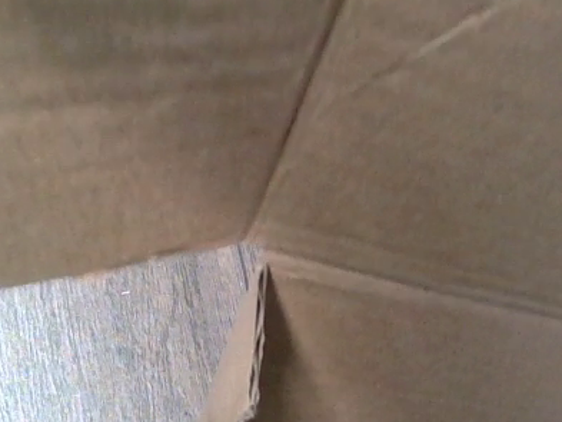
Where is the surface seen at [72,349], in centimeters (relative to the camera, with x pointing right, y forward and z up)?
(-6.7, 17.6, -4.5)

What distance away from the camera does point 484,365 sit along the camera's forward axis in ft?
0.328

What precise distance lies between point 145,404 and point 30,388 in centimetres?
3.6

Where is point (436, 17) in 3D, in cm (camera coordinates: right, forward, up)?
(1.5, 5.5, 1.8)

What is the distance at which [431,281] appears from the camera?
0.276ft

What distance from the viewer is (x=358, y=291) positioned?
0.285 ft

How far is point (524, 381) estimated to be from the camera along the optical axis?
10.4 centimetres

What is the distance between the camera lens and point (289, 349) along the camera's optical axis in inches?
3.96

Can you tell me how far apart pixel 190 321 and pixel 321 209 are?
125mm

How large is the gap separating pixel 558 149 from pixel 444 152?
13mm

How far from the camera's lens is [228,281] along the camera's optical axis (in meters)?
0.193

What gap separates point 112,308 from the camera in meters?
0.183

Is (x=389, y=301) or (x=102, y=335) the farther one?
(x=102, y=335)

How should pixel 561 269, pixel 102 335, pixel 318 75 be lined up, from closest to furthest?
pixel 318 75 < pixel 561 269 < pixel 102 335

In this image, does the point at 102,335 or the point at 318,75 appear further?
the point at 102,335

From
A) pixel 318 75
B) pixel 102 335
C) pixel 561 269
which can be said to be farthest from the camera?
pixel 102 335

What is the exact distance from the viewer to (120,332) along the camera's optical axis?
0.594 ft

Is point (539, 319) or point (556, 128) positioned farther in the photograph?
point (539, 319)

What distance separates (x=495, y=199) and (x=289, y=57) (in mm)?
34

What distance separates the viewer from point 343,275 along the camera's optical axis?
3.29 inches

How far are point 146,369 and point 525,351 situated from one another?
12.3cm

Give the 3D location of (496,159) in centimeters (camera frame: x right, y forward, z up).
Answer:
(2.6, 6.6, 0.6)

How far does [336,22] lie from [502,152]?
2.5cm
